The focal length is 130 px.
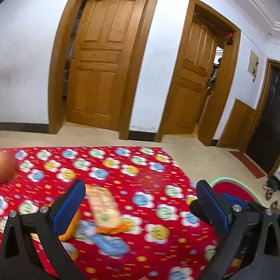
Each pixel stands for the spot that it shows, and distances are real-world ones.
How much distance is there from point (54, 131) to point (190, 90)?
1945 millimetres

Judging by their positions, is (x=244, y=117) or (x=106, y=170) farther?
(x=244, y=117)

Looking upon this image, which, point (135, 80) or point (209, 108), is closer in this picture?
point (135, 80)

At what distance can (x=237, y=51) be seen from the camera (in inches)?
47.79

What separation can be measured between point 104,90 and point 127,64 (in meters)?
0.42

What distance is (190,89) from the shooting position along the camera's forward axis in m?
1.76

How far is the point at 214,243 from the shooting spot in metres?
0.15

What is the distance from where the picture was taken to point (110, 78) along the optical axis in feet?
4.73

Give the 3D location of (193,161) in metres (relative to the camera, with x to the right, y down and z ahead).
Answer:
(0.632, 0.255, 1.468)

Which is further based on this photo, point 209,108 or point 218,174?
point 209,108

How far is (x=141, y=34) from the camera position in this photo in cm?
103.2

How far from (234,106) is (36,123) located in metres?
2.80

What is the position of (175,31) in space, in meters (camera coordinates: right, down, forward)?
(0.384, -1.205, 1.047)

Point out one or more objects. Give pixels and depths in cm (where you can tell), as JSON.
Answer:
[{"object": "round apple", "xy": [1, 166]}, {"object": "red flower-print tablecloth", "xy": [143, 172], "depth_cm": 30.9}, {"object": "orange packet", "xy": [69, 230]}, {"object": "blue wrapper", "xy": [110, 243], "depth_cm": 14.3}, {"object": "dark door", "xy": [277, 120]}, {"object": "bin", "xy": [233, 186], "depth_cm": 35.4}]

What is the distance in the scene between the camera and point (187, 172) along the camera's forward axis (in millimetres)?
1254

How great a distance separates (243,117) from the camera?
70.11 inches

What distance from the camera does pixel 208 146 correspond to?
76.06 inches

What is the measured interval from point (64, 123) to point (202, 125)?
7.159 ft
